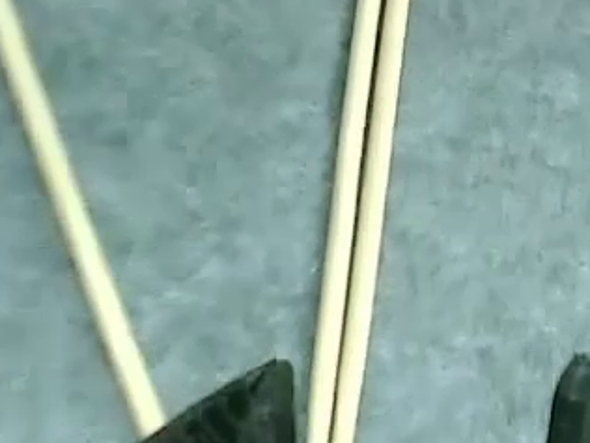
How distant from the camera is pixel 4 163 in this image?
182 mm

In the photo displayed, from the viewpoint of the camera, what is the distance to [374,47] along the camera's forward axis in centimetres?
20.0

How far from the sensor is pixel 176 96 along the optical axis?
19.0cm

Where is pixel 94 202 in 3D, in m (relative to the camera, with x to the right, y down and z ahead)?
(-0.043, -0.004, 0.185)

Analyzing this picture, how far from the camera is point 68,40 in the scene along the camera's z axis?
187 millimetres

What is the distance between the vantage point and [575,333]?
0.665 feet

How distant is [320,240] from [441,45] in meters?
0.06

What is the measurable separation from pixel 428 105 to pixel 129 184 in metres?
0.07

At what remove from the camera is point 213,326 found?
0.613 ft

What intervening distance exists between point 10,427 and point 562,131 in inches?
5.65

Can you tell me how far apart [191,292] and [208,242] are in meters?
0.01

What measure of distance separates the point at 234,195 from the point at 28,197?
43 mm

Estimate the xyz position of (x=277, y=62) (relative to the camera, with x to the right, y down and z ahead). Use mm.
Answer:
(-4, -37, 195)

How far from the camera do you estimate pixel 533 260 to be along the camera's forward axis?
0.20m

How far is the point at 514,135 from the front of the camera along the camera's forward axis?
0.20 metres

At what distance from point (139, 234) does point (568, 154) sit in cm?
10.6

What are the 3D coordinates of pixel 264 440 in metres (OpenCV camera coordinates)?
(-0.004, 0.028, 0.110)

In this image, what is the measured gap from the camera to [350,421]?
18.9 centimetres
